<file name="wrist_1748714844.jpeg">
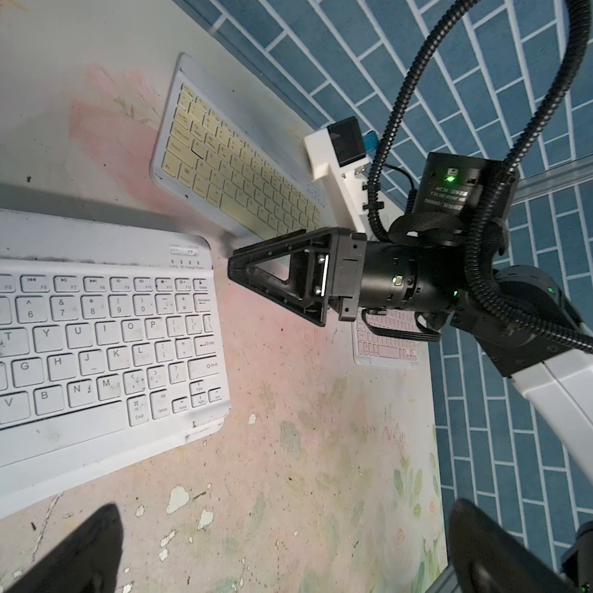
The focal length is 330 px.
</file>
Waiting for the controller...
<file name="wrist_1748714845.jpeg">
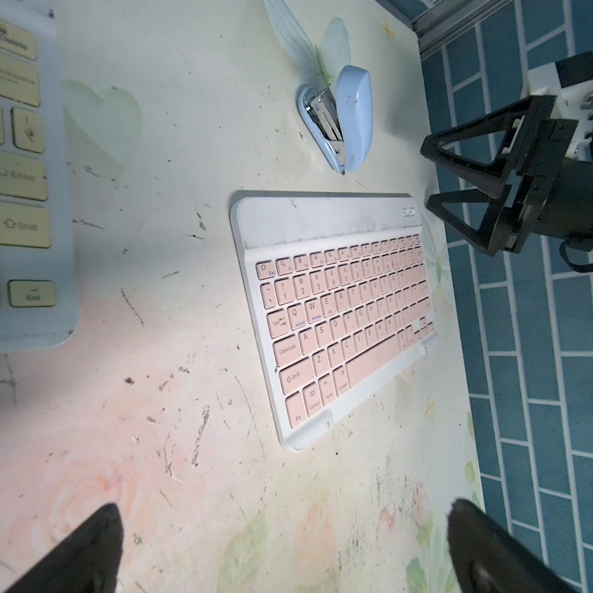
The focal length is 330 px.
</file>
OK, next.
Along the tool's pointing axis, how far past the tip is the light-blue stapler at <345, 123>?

20.6 cm more.

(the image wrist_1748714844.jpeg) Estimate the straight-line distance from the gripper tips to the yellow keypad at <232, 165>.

Around 34.4 cm, I'd say.

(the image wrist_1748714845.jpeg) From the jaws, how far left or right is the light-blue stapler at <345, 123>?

4.2 cm to the right to line up with the light-blue stapler at <345, 123>.

